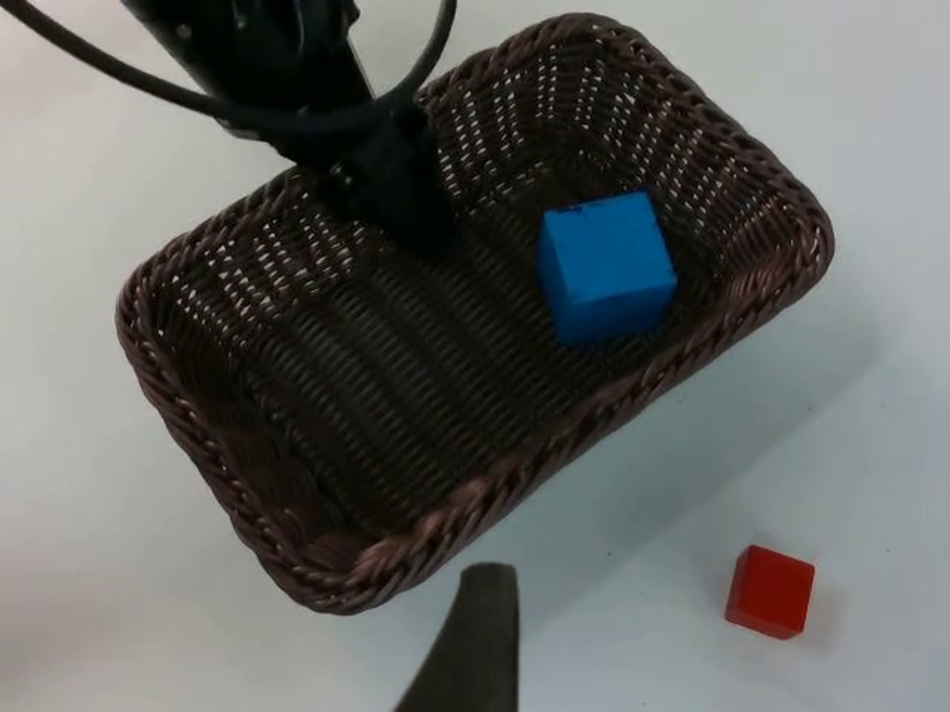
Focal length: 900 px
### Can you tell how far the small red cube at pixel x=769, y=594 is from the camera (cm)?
About 38.3 centimetres

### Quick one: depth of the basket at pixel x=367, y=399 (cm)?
About 44.5 centimetres

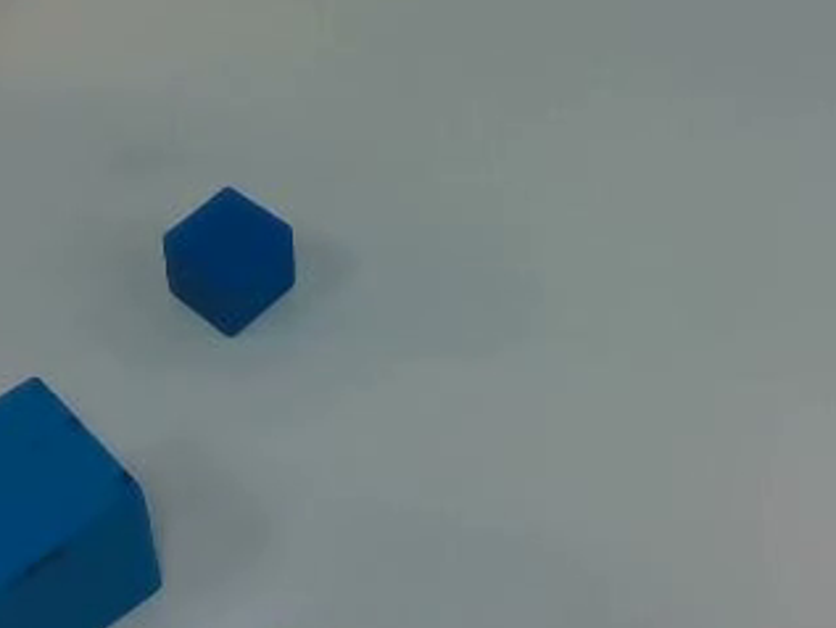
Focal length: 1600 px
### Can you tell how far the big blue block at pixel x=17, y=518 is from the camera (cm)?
About 39.6 centimetres

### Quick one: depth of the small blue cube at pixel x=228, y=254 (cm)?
About 48.3 centimetres

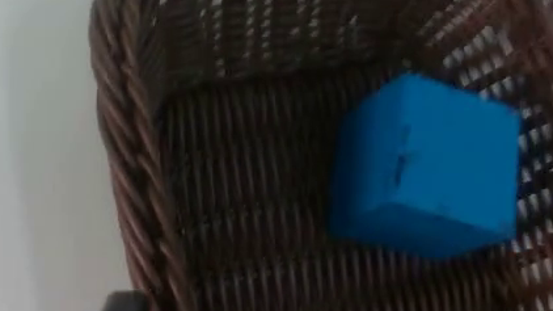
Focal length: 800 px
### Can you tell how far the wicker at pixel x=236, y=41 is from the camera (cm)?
About 32.3 centimetres

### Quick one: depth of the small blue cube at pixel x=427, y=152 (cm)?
About 28.5 centimetres

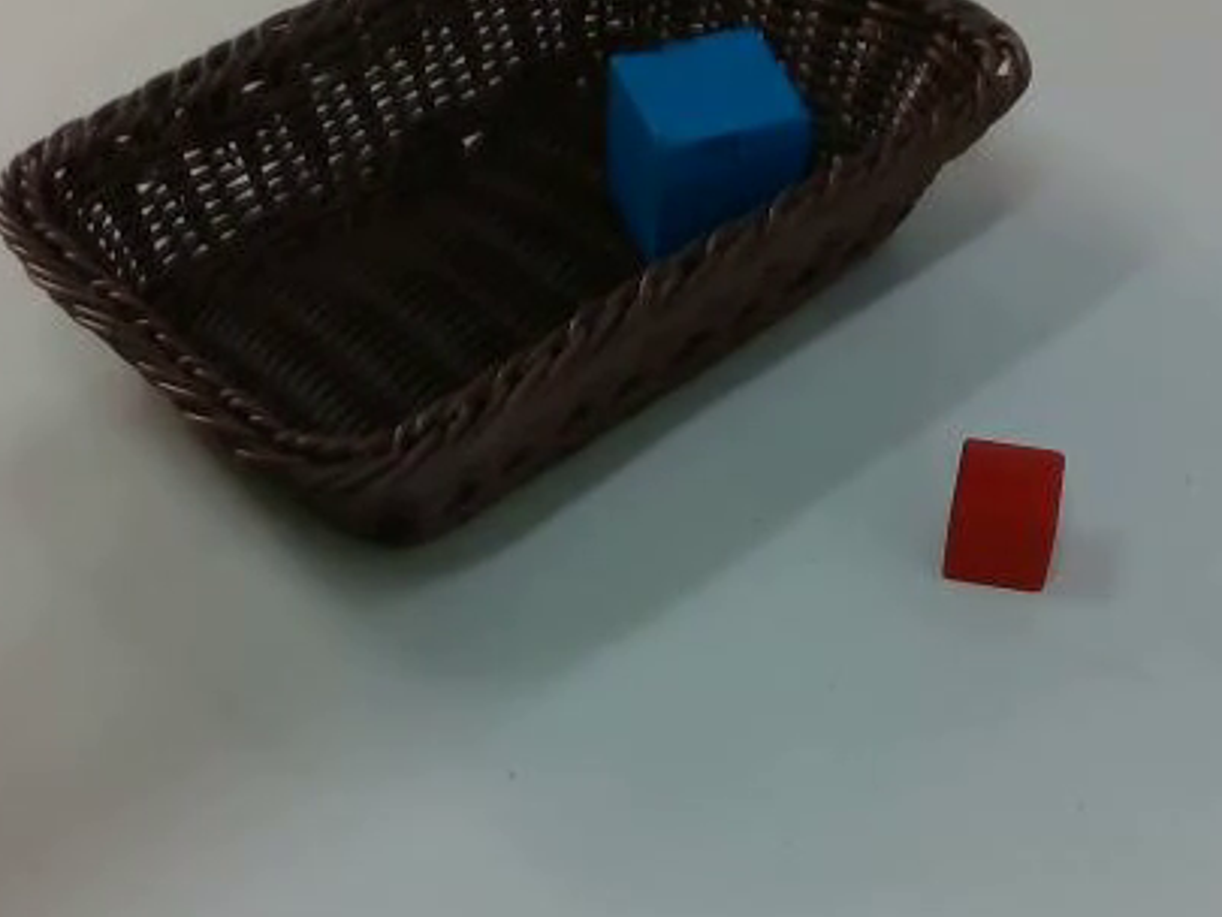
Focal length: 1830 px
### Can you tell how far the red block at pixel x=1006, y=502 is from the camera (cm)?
About 50.1 centimetres

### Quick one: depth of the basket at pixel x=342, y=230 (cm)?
About 62.9 centimetres

